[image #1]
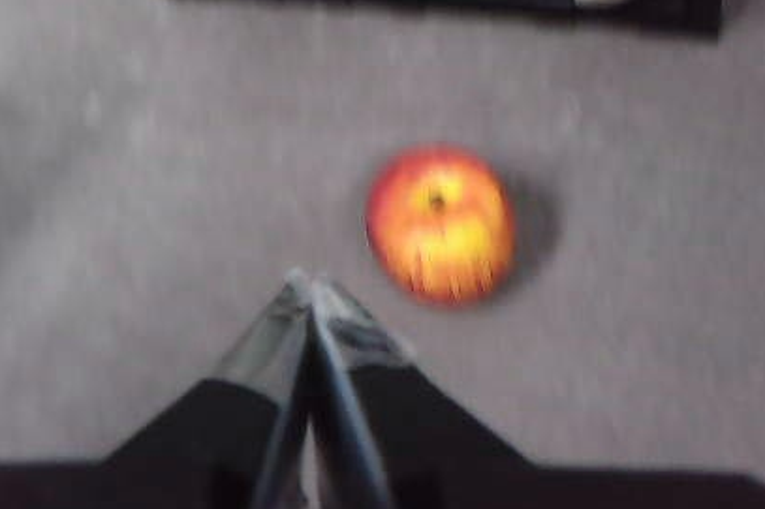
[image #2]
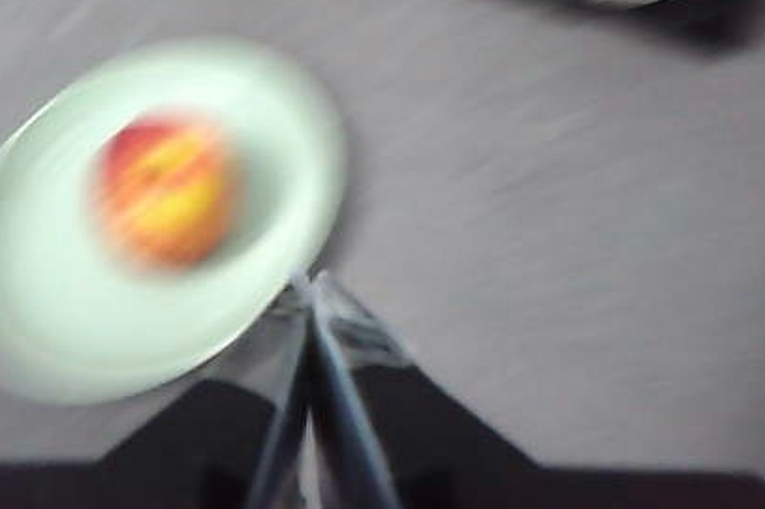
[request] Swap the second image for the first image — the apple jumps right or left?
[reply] right
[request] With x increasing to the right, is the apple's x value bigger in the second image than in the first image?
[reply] no
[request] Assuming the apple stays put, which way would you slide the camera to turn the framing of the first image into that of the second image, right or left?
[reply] right
